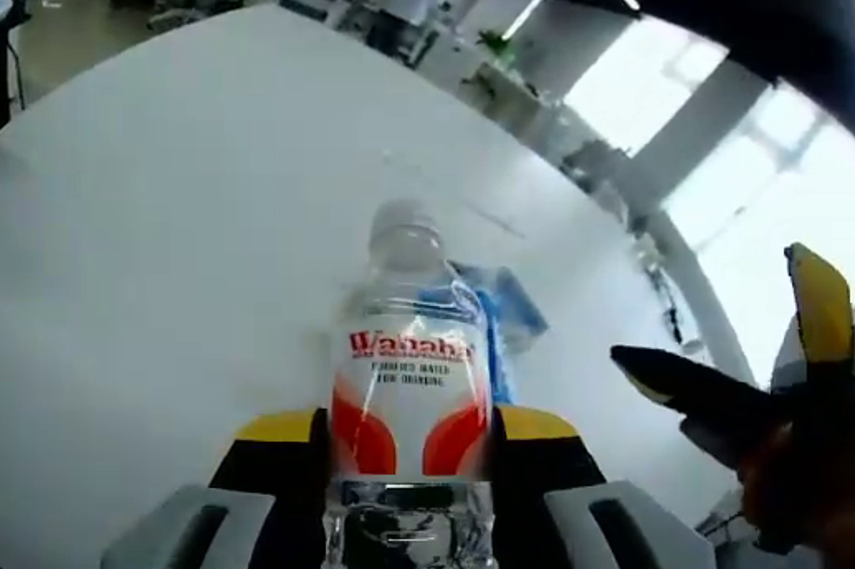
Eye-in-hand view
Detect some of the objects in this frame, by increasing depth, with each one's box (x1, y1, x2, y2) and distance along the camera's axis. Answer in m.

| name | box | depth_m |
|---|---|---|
| blue plastic packet | [451, 261, 547, 404] | 0.395 |
| green potted plant | [478, 30, 511, 63] | 2.913 |

